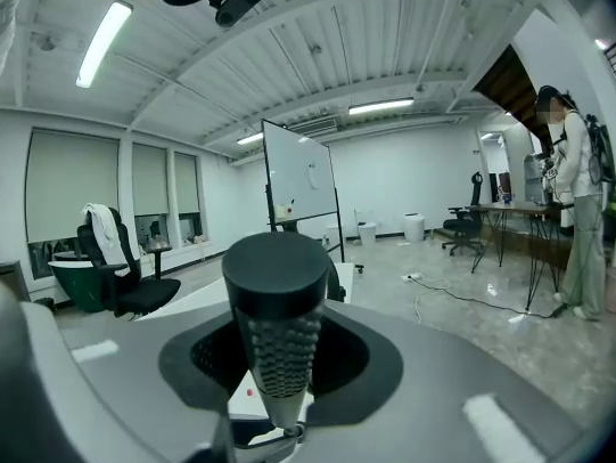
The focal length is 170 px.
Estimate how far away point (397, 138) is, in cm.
340.3
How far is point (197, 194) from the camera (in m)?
3.953
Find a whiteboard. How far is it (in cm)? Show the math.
Pixel: (298, 163)
Edges: (294, 134), (307, 218)
Size in the image = √((307 - 294)² + (218 - 134)²) = 85 px
Actual size ≈ 86.3 cm
Distance = focal length × actual size / size in the image = 170 × 86.3 / 85 = 172.6 cm
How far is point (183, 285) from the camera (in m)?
2.436
